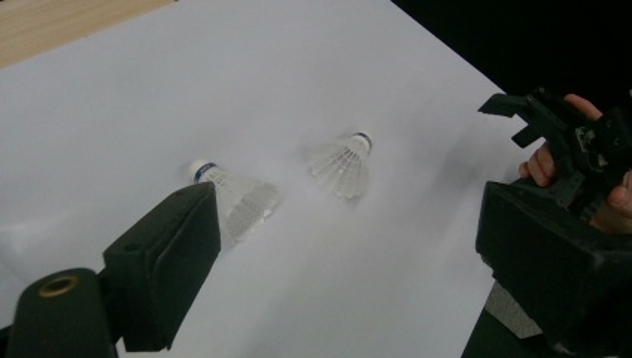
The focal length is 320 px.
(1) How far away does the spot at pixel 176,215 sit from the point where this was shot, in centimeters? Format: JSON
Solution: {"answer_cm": 7.6}
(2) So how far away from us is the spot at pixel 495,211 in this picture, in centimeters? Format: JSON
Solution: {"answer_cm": 8.4}
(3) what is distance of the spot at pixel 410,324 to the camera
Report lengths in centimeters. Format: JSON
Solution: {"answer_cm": 30.5}
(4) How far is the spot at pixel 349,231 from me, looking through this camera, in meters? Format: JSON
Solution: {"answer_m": 0.328}
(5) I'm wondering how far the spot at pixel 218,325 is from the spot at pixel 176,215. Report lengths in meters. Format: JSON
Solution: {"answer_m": 0.218}
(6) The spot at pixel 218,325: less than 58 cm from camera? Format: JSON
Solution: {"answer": true}
